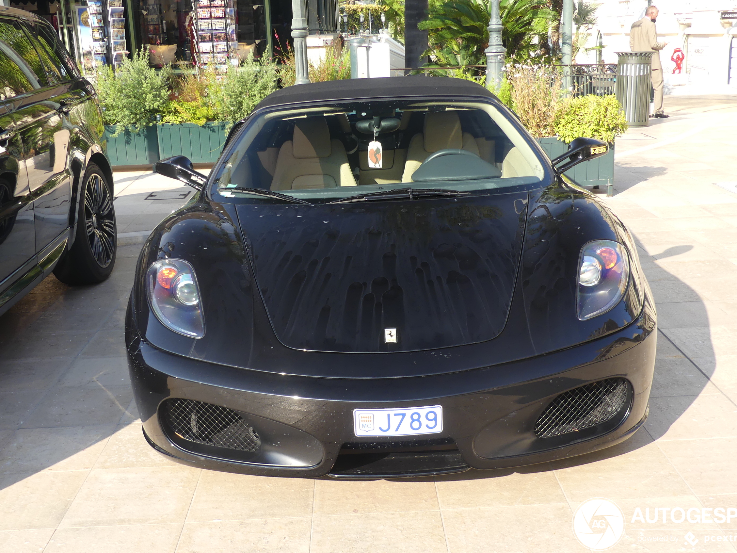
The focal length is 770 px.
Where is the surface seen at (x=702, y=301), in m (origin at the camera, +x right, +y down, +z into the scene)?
(1.99, 0.15, 4.61)

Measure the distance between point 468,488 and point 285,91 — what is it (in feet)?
7.97

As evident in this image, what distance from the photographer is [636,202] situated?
23.9 ft

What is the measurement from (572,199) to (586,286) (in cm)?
67

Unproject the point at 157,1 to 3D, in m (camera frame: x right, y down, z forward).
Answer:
(-3.90, -5.07, 14.07)

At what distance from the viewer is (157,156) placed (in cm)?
993

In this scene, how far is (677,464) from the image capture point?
286 cm

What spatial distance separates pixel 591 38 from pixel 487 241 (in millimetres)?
39327

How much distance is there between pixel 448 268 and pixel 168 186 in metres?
6.86

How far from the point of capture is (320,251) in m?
2.93

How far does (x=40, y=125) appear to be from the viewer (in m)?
4.51

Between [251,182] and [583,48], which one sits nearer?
[251,182]

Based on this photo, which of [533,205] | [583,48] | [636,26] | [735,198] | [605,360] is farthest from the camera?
[583,48]

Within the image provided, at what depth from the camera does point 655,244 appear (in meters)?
5.86

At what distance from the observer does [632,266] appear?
9.54 ft

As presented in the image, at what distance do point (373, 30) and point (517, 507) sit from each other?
180 ft

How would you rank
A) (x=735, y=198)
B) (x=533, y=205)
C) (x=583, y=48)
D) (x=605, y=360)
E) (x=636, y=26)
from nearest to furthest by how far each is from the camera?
1. (x=605, y=360)
2. (x=533, y=205)
3. (x=735, y=198)
4. (x=636, y=26)
5. (x=583, y=48)

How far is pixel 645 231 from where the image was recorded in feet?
20.5

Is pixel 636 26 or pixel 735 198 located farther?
pixel 636 26

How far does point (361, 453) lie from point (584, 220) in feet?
4.39

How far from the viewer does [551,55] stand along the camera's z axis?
15967 millimetres

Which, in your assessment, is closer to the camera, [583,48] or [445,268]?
[445,268]

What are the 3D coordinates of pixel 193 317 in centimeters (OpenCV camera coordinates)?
(-62, 14, 271)
